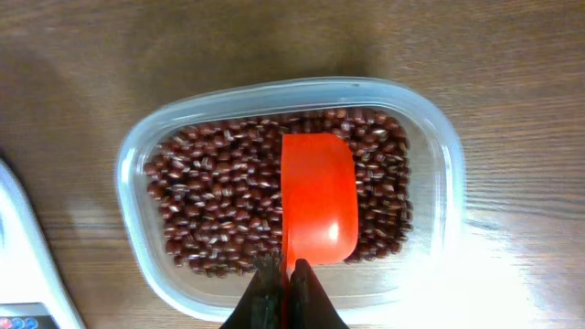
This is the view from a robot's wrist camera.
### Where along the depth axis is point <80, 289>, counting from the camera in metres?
0.27

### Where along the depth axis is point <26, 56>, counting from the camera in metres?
0.21

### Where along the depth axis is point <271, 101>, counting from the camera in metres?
0.13

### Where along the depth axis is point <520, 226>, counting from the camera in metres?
0.20

